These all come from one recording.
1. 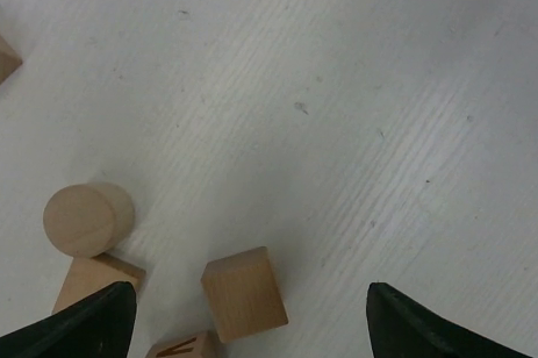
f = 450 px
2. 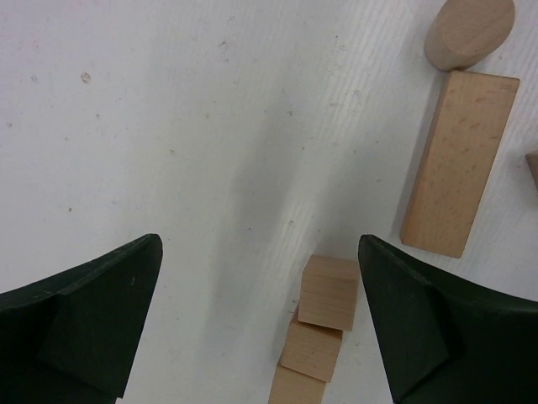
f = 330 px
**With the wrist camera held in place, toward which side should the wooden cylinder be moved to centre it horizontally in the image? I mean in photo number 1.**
right

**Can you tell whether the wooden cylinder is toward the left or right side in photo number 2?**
right

